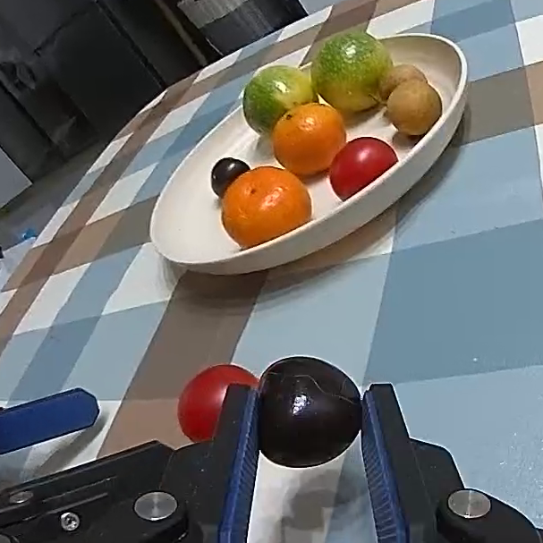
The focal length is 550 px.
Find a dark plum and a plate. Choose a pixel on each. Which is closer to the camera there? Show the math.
Dark plum: pixel (311, 423), depth ≈ 12.3 cm
Plate: pixel (426, 150), depth ≈ 22.7 cm
Compare the depths: 12.3 < 22.7
Closer to the camera: dark plum
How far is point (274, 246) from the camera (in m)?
0.231
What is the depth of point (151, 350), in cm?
27.9
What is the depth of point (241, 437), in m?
0.100
